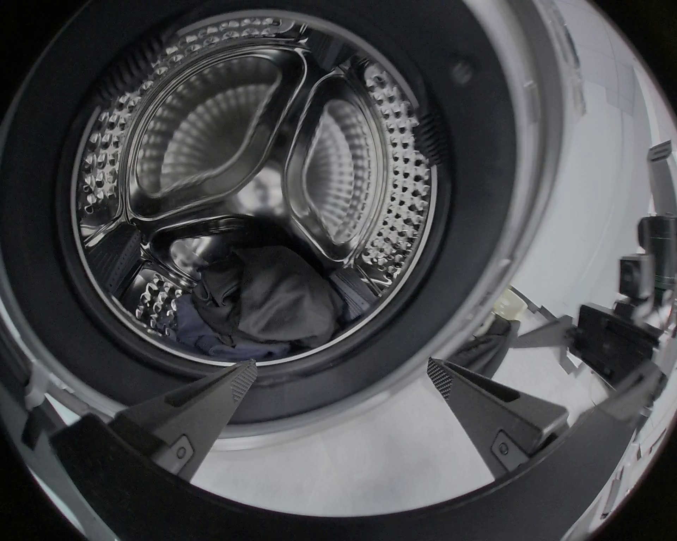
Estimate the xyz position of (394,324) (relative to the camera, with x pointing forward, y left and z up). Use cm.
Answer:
(20.0, -6.4, -6.3)

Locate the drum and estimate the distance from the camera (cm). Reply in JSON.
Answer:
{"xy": [233, 141], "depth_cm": 21.7}

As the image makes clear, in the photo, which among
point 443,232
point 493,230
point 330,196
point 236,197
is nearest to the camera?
point 493,230

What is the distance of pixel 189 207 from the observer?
0.248 meters

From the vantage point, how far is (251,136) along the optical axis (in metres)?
0.221

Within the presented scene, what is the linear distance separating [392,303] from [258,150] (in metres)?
0.291

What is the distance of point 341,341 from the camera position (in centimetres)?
22.3

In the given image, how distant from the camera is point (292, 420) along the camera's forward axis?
150 millimetres

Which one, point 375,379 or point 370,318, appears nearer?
point 375,379

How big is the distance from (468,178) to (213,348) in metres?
0.290

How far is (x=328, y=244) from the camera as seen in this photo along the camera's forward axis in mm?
392

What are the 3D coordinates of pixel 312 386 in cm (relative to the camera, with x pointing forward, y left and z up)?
(18.6, 2.9, -13.3)

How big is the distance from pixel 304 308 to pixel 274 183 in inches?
8.19

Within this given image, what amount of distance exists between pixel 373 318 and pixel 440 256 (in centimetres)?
11.0

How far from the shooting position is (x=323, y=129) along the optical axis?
265 millimetres

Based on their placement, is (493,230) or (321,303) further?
(321,303)

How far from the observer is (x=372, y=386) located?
0.556 ft

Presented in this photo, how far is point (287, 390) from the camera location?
0.179 metres
